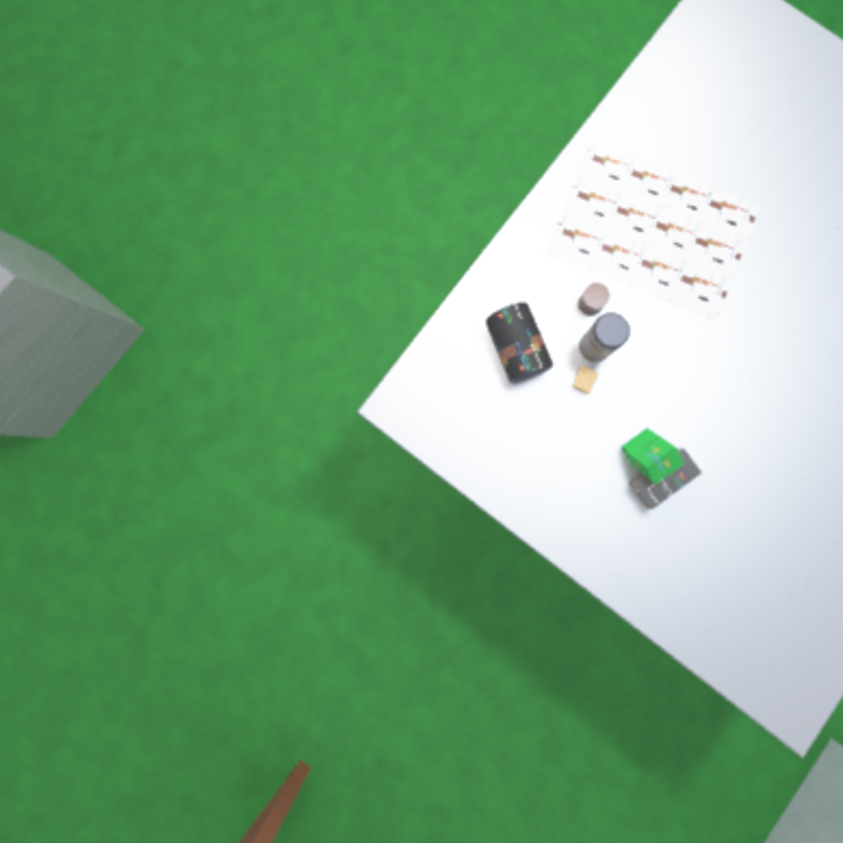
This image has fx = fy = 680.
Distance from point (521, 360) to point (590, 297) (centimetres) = 14.7
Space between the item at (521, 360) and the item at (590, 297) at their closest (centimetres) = 7.7
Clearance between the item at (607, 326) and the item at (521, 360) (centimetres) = 5.0
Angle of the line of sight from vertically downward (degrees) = 5
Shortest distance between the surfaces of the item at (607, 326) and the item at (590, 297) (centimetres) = 2.2
